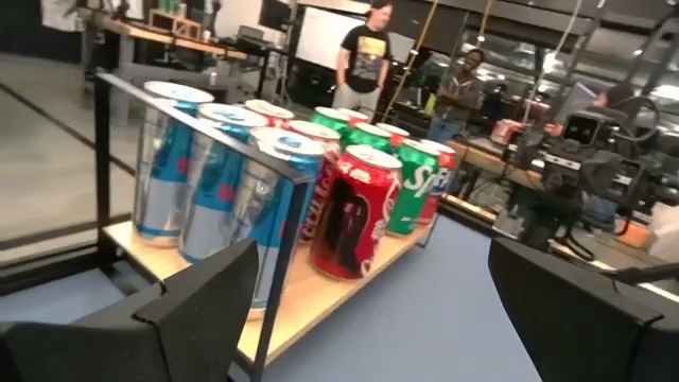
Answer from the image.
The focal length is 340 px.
Operator: Would a 13 centimeters slot accommodate the red Coca-Cola can near (366,179) widthwise? Return a boolean.
Robot: True
Operator: What's the z-distance of the green can near (418,157) from the camera? In centimeters, please.
Robot: Approximately 43.1 centimeters
Operator: Give me a length estimate for the red Coca-Cola can near (366,179). In centimeters, please.
Robot: Approximately 12.8 centimeters
